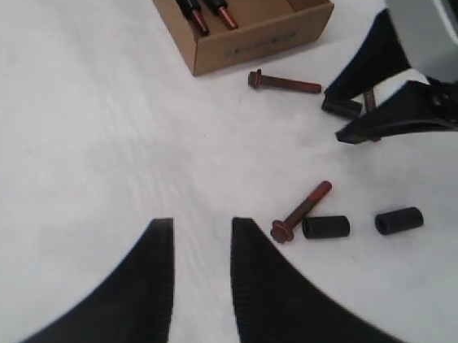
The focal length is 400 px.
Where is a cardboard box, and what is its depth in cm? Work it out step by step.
Pixel: (263, 41)
Edges: (162, 19), (328, 19)
Apparent size = 328 − 162 = 166 px
Real size ≈ 16.8 cm
Depth = focal length × real size ÷ apparent size = 400 × 16.8 ÷ 166 = 40.5 cm
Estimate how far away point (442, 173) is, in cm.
37.2
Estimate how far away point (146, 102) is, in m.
0.380
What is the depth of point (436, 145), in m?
0.385
